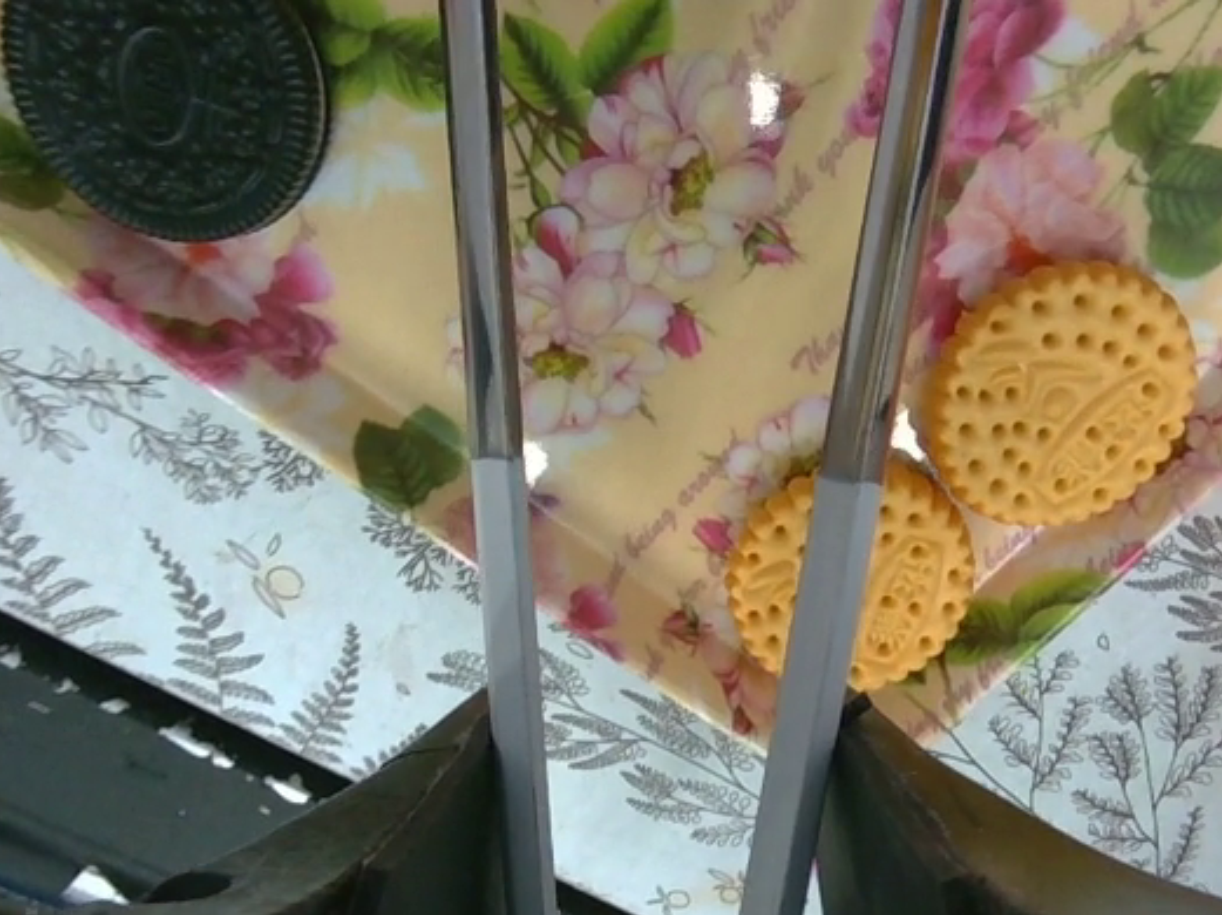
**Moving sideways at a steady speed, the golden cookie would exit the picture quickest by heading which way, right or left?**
right

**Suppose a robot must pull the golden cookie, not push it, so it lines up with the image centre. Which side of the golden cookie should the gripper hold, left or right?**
left

